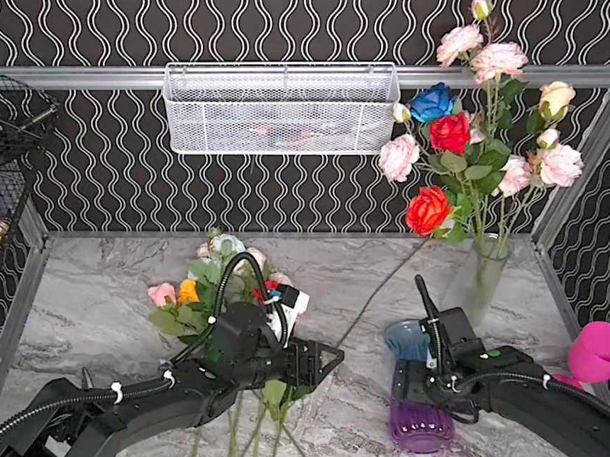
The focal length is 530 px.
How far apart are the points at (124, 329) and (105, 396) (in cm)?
55.1
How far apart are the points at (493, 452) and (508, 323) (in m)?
0.294
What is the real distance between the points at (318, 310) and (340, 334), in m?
0.071
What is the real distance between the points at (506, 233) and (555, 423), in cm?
47.3
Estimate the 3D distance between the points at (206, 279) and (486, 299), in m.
0.546
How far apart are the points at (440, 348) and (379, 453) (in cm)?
27.4
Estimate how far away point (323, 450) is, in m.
0.908
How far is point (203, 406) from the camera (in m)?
0.644
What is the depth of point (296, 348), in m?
0.759
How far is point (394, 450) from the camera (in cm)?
90.6
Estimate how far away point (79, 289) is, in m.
1.127
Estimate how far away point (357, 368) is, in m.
1.013
